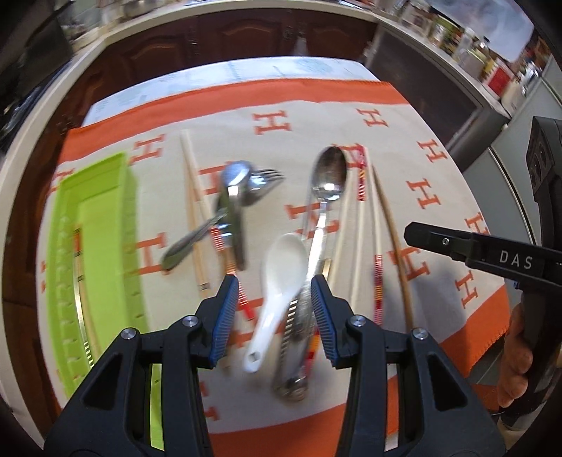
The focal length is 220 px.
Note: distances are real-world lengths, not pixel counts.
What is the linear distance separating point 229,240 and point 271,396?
15.1 centimetres

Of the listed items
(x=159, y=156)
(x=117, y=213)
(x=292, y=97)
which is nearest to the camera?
(x=117, y=213)

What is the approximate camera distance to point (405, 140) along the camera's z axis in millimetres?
289

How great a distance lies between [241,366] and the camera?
0.155 m

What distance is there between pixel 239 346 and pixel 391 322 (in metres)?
0.149

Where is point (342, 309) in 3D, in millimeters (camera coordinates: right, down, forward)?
(29, 39, 87)

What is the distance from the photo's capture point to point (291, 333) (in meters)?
0.170

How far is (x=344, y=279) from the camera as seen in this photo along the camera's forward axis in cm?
19.4

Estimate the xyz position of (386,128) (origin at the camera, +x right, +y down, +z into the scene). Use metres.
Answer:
(0.179, -0.149, 0.295)

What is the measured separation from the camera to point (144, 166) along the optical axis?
23.2 cm

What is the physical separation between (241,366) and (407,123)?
43.3cm

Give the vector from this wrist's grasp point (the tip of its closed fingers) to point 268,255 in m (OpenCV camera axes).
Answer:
(-0.007, -0.004, 0.064)

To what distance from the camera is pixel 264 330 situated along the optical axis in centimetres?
16.2

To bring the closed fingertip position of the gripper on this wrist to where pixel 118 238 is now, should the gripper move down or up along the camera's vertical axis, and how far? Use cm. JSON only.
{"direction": "up", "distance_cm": 2.0}

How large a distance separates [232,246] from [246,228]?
0.97 inches

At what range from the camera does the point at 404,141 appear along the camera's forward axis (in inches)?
11.33

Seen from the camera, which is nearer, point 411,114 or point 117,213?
point 117,213

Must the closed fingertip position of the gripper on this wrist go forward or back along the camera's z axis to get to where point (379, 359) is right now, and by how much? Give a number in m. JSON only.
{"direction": "back", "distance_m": 0.076}

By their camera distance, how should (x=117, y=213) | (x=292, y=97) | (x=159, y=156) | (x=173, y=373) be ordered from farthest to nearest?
(x=292, y=97)
(x=159, y=156)
(x=117, y=213)
(x=173, y=373)

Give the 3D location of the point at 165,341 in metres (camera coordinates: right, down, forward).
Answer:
(-0.040, 0.044, 0.062)

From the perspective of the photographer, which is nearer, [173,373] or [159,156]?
[173,373]

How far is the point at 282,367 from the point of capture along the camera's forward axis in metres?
0.157

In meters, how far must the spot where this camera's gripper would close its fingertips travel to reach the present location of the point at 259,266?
0.066

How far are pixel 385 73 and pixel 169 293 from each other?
3.361 ft

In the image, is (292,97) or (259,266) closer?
(259,266)

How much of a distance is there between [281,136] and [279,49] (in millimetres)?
707

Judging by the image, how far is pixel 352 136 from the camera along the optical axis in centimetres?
27.6
